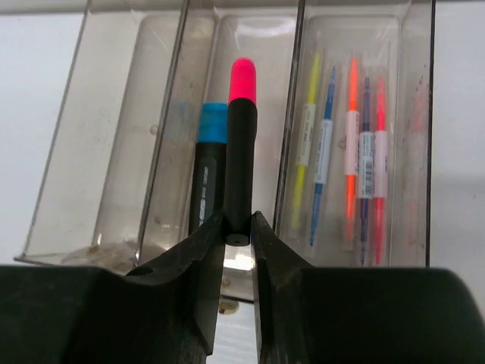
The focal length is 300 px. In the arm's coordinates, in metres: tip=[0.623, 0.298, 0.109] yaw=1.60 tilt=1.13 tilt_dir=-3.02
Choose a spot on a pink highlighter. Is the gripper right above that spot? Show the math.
Pink highlighter: at (241, 144)
Spot straight below the gripper: (237, 218)
Offset right in the picture ≈ 0.005 m
Offset up in the picture ≈ 0.034 m
Picture right, in the arm's axes = (cos(yaw), sin(yaw)) = (cos(1.60), sin(1.60)) = (-0.029, 1.000)
Picture up, in the arm's axes = (-sin(yaw), cos(yaw)) = (-1.000, -0.029)
Move = offset right * picture right + offset up * picture up = 0.005 * (-0.029, 1.000) + 0.034 * (-1.000, -0.029) = (-0.034, 0.004) m
Target = tip + move = (0.623, 0.298) + (-0.034, 0.004) = (0.589, 0.302) m
Length of the move = sqrt((-0.034)^2 + 0.004^2) = 0.034 m
Lined up (within 0.02 m)? 0.034 >= 0.02, so no
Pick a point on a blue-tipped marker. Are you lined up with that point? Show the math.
Blue-tipped marker: at (209, 174)
Spot straight below the gripper: (237, 218)
Offset right in the picture ≈ -0.036 m
Offset up in the picture ≈ 0.039 m
Picture right, in the arm's axes = (cos(yaw), sin(yaw)) = (cos(1.60), sin(1.60)) = (-0.029, 1.000)
Picture up, in the arm's axes = (-sin(yaw), cos(yaw)) = (-1.000, -0.029)
Move = offset right * picture right + offset up * picture up = -0.036 * (-0.029, 1.000) + 0.039 * (-1.000, -0.029) = (-0.038, -0.037) m
Target = tip + move = (0.623, 0.298) + (-0.038, -0.037) = (0.585, 0.261) m
Length of the move = sqrt((-0.038)^2 + (-0.037)^2) = 0.053 m
Lined up (within 0.02 m)? 0.053 >= 0.02, so no
